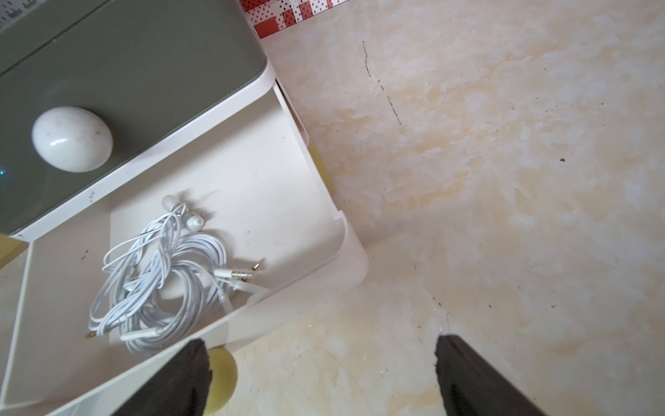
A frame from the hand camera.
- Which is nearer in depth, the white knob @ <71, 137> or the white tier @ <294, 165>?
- the white knob
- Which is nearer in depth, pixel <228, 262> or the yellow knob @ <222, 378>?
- the yellow knob @ <222, 378>
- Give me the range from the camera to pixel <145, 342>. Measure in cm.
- about 17.2 centimeters
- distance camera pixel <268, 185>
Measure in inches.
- about 8.3 inches
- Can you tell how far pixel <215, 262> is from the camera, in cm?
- about 19.0 centimeters
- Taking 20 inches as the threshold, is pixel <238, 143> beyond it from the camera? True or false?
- false
